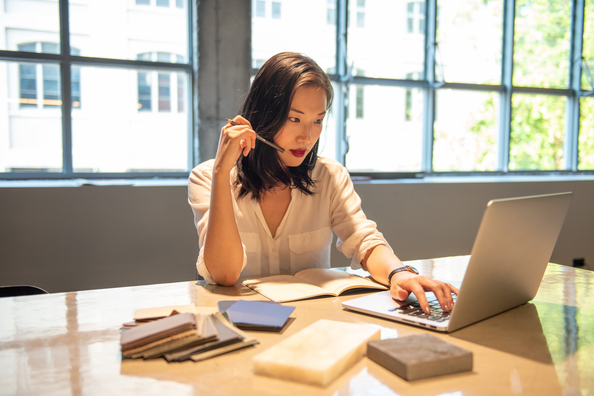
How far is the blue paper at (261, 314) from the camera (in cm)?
95.6
